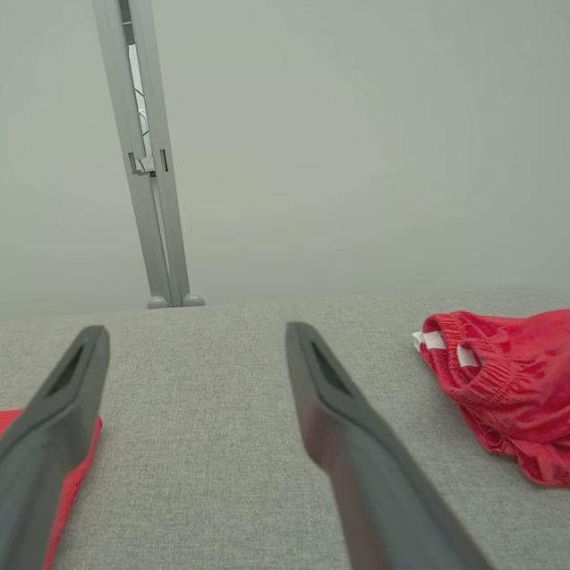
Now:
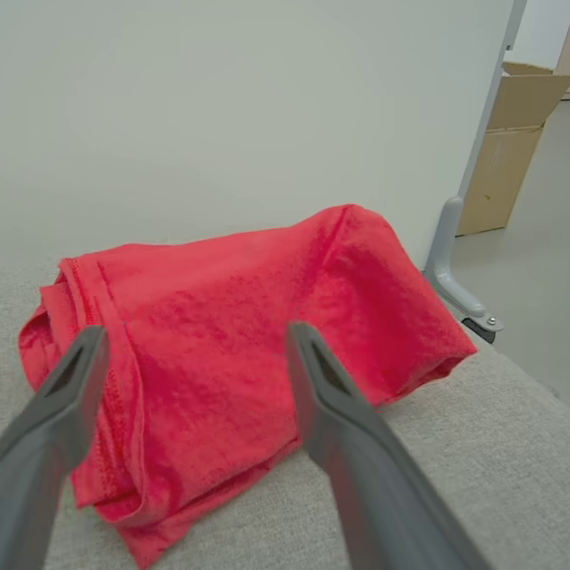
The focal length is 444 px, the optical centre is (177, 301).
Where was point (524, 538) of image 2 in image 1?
out of view
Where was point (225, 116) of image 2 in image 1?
[491, 176]
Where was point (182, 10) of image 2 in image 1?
[461, 78]
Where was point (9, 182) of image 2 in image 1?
[269, 232]
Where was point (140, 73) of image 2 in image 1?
[409, 137]
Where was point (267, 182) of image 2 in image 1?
[530, 242]
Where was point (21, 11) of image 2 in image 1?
[308, 88]
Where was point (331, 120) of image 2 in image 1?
out of view
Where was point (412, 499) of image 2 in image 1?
on the gripper
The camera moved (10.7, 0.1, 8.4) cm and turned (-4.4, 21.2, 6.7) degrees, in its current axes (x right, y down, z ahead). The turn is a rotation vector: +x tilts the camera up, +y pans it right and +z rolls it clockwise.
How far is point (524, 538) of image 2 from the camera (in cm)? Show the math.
Match in image 1: out of view, so can't triangulate
Estimated depth: about 18.7 cm
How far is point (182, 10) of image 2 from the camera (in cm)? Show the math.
Match in image 1: (461, 78)
Lens distortion: too large to triangulate
Estimated depth: about 59.3 cm
